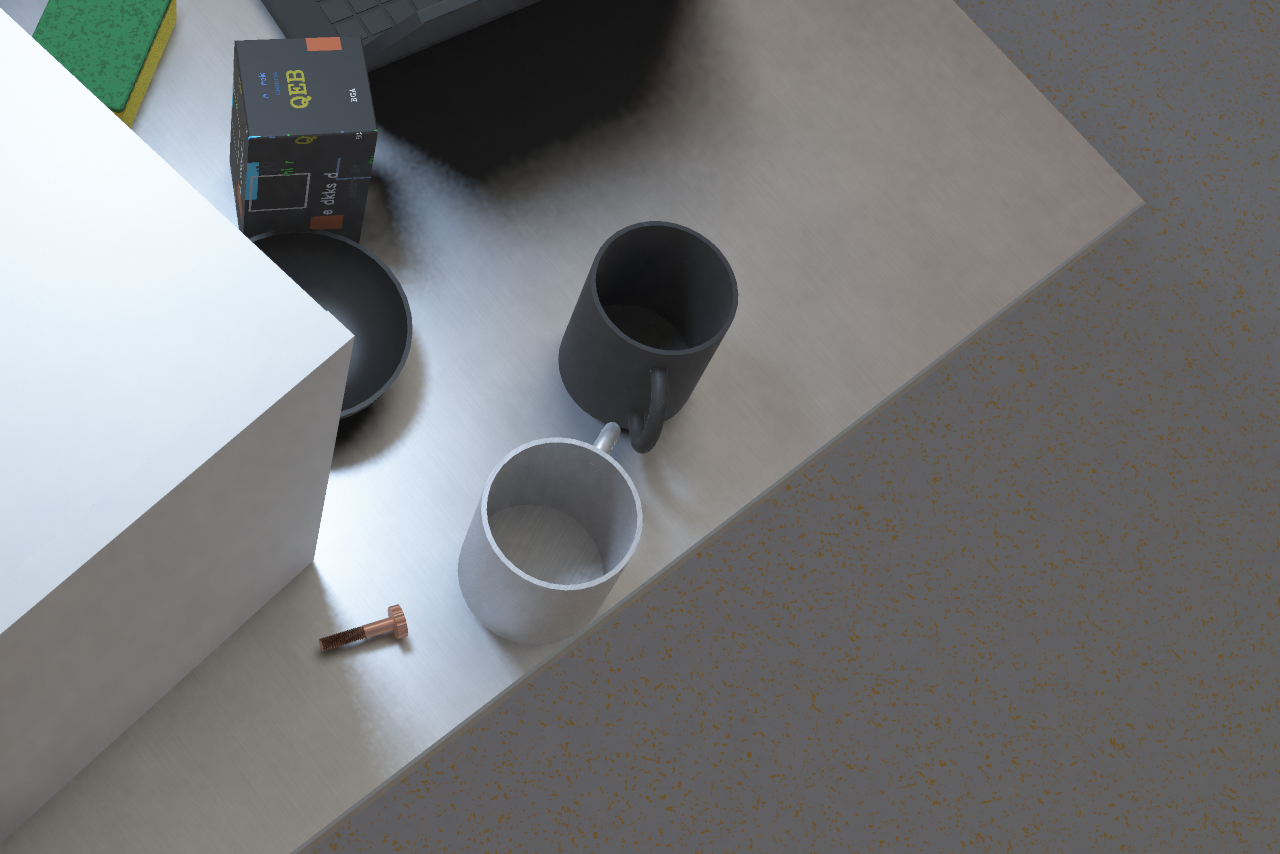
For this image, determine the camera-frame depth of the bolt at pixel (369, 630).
around 106.5 cm
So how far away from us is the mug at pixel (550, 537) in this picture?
around 112.2 cm
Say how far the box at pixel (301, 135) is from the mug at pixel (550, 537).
around 27.6 cm
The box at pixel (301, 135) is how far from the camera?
around 105.1 cm
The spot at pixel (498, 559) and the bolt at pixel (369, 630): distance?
around 10.4 cm
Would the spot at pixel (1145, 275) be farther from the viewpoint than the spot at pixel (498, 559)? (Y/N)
Y
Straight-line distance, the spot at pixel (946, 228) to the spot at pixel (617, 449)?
around 29.6 cm
